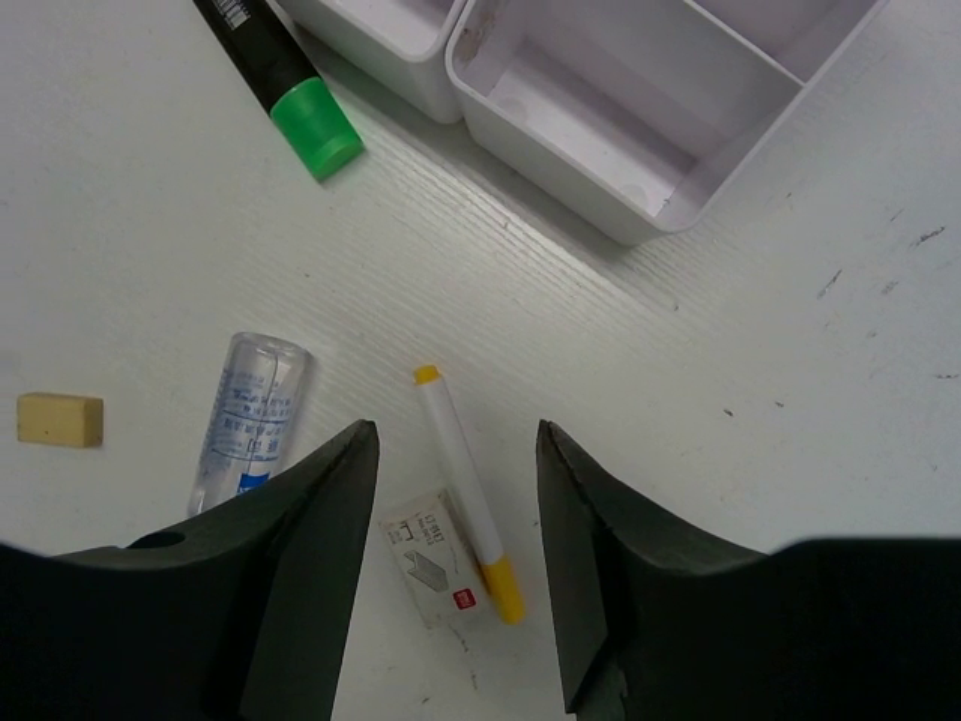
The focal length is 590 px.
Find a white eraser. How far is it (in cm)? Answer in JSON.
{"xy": [422, 532], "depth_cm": 25.7}
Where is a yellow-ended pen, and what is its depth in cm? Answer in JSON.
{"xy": [461, 472], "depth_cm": 26.5}
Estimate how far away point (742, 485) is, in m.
0.26
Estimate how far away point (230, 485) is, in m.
0.25
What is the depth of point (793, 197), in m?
0.25
